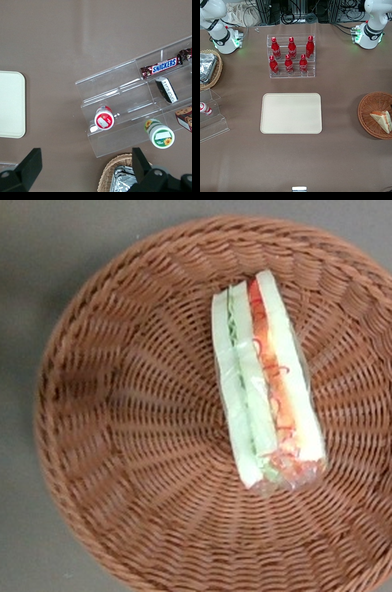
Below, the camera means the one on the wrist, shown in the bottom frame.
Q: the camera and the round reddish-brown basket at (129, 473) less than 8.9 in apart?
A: Nope
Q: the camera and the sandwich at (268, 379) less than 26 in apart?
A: Yep
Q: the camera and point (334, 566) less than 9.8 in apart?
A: Nope
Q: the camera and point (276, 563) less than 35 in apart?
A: Yep
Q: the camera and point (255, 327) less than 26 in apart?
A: Yep
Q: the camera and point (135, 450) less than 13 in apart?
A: Nope
